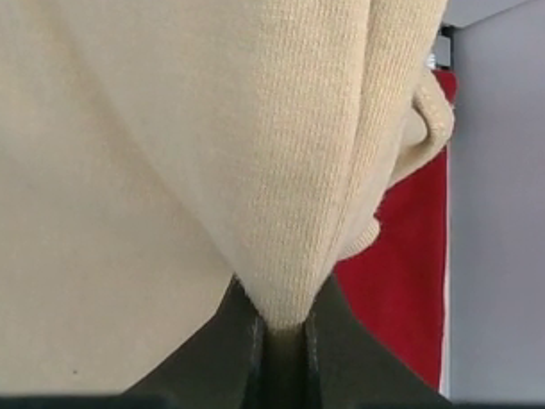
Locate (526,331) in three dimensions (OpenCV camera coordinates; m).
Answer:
(0.159, 0.079, 0.437)

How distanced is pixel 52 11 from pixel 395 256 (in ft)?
0.941

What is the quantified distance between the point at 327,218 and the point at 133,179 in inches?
2.49

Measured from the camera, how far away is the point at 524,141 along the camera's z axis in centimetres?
44.4

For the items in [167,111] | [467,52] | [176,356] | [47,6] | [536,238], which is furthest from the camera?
[467,52]

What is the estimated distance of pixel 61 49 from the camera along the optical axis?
0.525 ft

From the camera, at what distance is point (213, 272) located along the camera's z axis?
0.505ft

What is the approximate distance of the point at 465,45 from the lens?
19.22 inches

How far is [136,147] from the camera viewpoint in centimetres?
15.4

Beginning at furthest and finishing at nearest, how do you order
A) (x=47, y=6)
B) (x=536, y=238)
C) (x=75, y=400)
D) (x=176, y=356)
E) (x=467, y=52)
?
(x=467, y=52), (x=536, y=238), (x=47, y=6), (x=176, y=356), (x=75, y=400)

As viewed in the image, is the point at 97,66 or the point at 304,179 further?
the point at 97,66

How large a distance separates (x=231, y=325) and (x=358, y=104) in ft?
0.128

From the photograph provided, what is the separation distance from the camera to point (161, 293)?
0.544ft

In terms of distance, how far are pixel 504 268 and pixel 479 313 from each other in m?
0.037

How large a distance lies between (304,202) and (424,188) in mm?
321

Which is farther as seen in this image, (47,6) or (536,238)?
(536,238)

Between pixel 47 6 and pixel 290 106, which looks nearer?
pixel 290 106

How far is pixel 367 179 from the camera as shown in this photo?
0.379 feet

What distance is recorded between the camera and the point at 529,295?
436 mm

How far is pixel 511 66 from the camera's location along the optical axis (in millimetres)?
454

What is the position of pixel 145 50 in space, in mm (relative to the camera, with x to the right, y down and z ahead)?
(-25, -30, 137)

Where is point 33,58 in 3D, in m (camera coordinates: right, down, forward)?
(-0.057, -0.035, 0.166)

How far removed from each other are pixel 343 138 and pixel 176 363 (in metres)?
0.042
